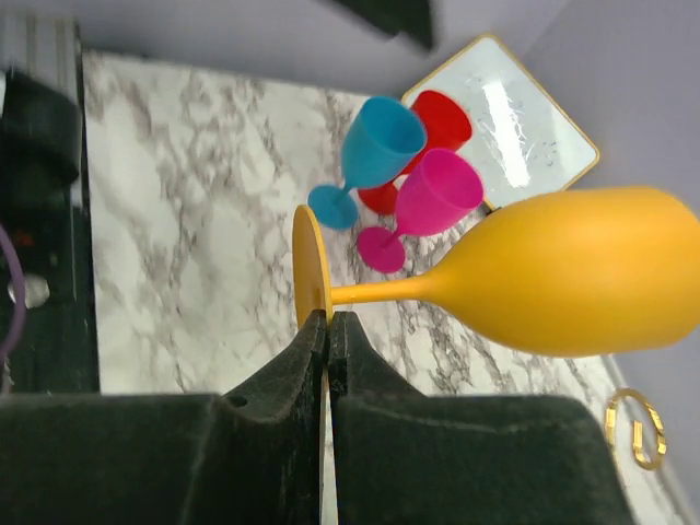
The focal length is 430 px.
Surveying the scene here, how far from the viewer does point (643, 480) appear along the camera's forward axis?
0.61 metres

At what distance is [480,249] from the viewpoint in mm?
180

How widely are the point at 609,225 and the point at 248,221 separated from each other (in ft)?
1.40

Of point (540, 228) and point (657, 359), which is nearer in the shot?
point (540, 228)

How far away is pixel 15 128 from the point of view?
0.991 ft

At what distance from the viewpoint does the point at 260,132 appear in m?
0.60

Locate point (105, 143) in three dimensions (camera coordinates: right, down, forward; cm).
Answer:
(-28.6, -14.0, 49.5)

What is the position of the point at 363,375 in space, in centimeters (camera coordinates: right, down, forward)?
(0.2, 2.3, 8.8)

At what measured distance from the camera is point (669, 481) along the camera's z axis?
63.6cm

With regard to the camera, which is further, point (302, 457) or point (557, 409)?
point (302, 457)

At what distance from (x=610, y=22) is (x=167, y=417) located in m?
0.89

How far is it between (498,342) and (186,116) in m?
0.52

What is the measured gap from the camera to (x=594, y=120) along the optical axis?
0.73 meters

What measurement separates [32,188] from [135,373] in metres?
0.18

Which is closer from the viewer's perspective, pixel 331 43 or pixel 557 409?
pixel 557 409

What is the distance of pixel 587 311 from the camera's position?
6.57 inches

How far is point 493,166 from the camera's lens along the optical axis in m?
0.72
